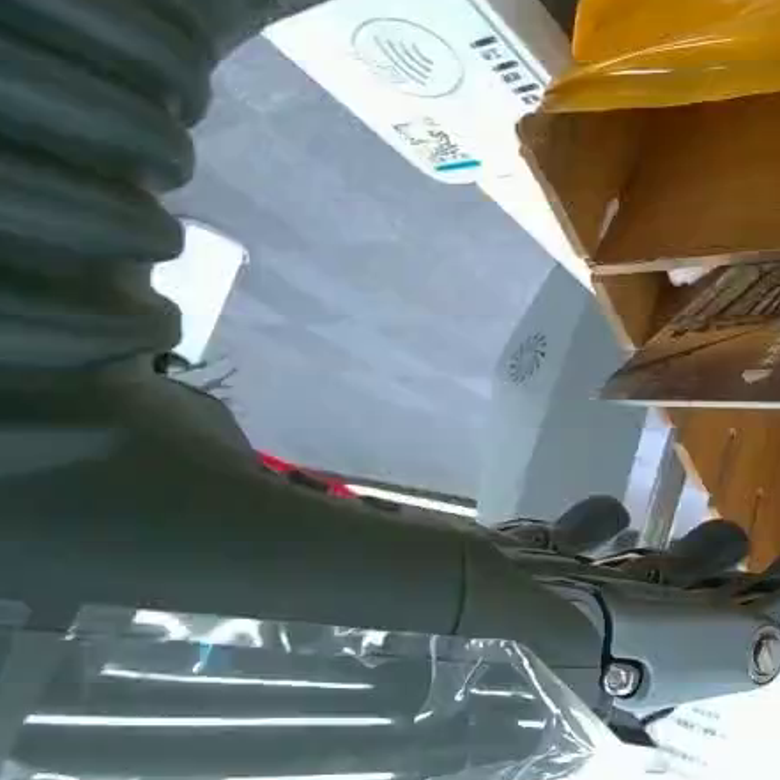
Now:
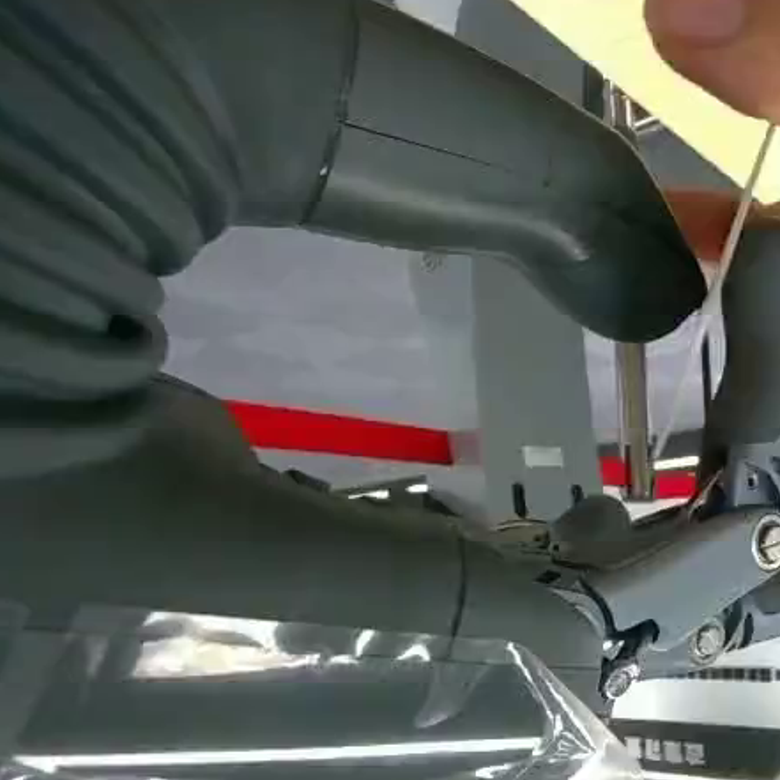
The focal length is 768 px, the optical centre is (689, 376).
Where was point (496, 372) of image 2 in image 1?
[537, 501]
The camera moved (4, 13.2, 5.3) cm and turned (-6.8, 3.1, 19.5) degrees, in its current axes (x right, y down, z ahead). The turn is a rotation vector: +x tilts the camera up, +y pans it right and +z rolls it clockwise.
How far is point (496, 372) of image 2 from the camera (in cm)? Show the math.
Same point in image 1: (537, 501)
Lens distortion: small
Corrected for the turn = (537, 501) rotated by (6.8, -3.1, -19.5) degrees = (532, 461)
Parallax in y = 461 - 372 = 89 px
Pixels from centre = 461 - 376 = 85 px
Depth = (focal length * move down - pixels from centre * move ahead) / parallax = (768 * 13.2 - 85 * 5.3) / 89 = (10137.6 - 450.5) / 89 = 9687.1 / 89 = 108.8 cm
